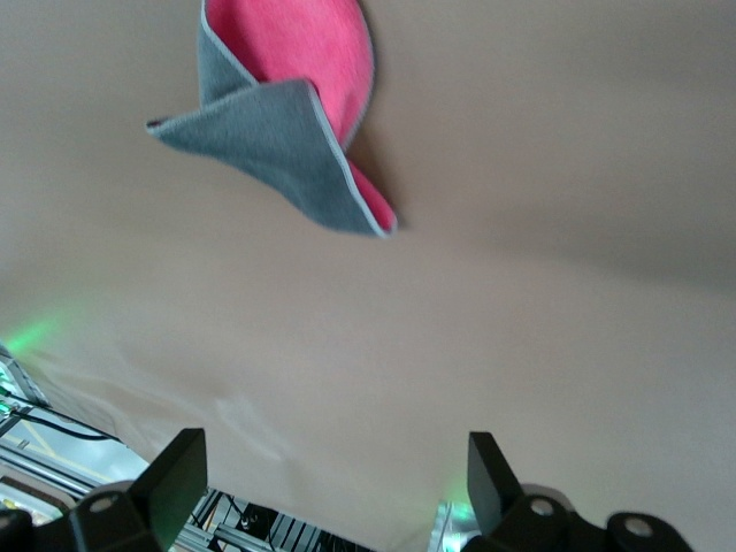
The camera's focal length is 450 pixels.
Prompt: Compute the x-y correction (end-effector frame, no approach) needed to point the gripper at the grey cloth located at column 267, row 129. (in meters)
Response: Left: 0.056 m / up: 0.141 m

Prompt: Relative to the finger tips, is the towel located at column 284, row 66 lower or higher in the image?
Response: Higher

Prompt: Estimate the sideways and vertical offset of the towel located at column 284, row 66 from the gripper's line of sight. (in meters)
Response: Left: 0.047 m / up: 0.187 m

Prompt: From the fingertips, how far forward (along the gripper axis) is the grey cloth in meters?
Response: 0.144 m

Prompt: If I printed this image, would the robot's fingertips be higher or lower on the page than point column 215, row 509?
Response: Higher

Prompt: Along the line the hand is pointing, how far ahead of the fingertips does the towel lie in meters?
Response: 0.163 m

